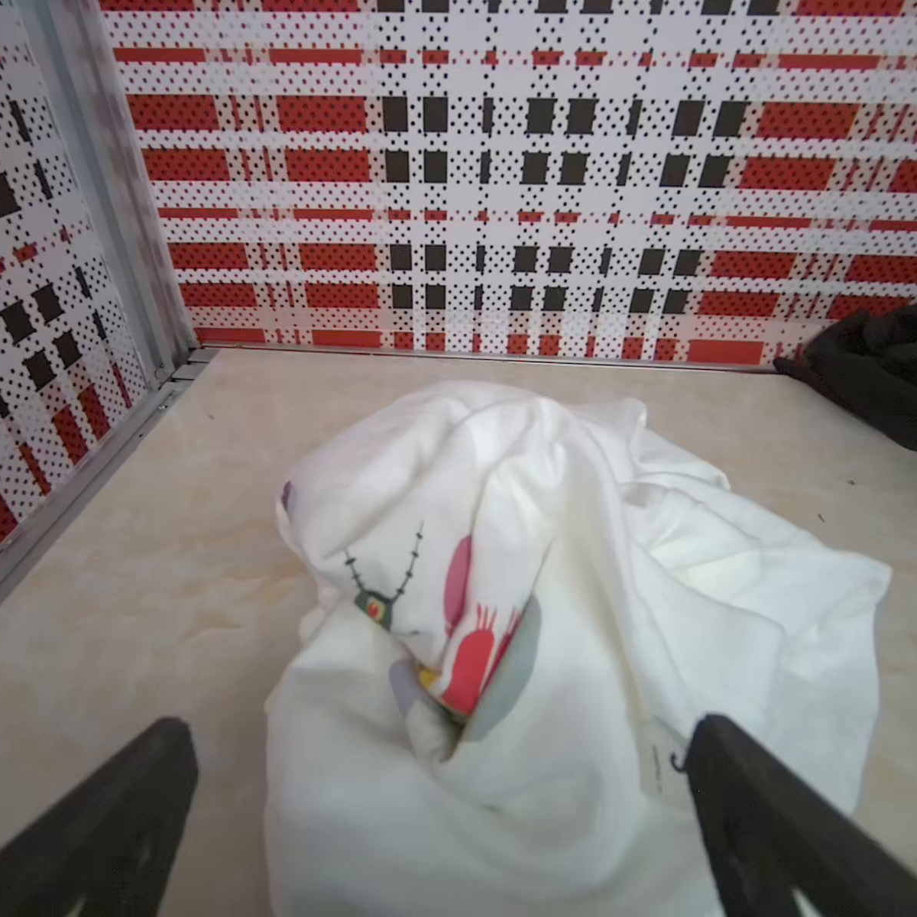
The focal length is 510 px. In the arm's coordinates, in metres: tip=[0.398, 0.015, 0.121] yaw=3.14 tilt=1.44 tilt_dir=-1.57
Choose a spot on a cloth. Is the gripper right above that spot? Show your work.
Cloth: at (559, 597)
Going straight down, the gripper lands at: (436, 864)
Offset right in the picture ≈ 0.037 m
Offset up in the picture ≈ 0.052 m
Picture right, in the arm's axes = (cos(yaw), sin(yaw)) = (cos(3.14), sin(3.14)) = (-1.000, 0.002)
Picture up, in the arm's axes = (-sin(yaw), cos(yaw)) = (-0.002, -1.000)
Move = offset right × picture right + offset up × picture up = 0.037 × (-1.000, 0.002) + 0.052 × (-0.002, -1.000) = (-0.037, -0.052) m
Target = tip + move = (0.398, 0.015) + (-0.037, -0.052) = (0.361, -0.037) m
Length of the move = √((-0.037)² + (-0.052)²) = 0.064 m
Lined up (within 0.02 m)? 0.064 ≥ 0.02, so no
